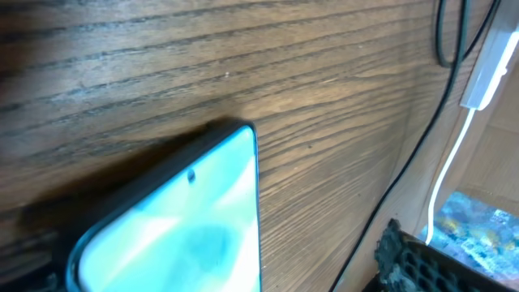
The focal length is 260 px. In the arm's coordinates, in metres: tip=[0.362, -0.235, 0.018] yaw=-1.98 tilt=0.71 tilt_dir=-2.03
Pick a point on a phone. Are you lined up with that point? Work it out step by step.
Phone: at (170, 238)
Spot straight below the gripper: (232, 215)
Gap right in the image ≈ -0.026 m
Gap up in the image ≈ 0.008 m, after correcting for the viewing angle (in raw pixels, the point is below the landing spot)
Image right, in the arm's axes = (cos(yaw), sin(yaw)) = (cos(-1.98), sin(-1.98)) = (-0.398, -0.917)
Image up, in the arm's axes = (-sin(yaw), cos(yaw)) = (0.917, -0.398)
Move = gap right · image right + gap up · image up = -0.026 · (-0.398, -0.917) + 0.008 · (0.917, -0.398) = (0.018, 0.021) m
New position = tip + move = (0.362, -0.235) + (0.018, 0.021) = (0.380, -0.214) m
Distance to move = √(0.018² + 0.021²) = 0.028 m
Lined up (within 0.02 m)? 0.028 ≥ 0.02, so no
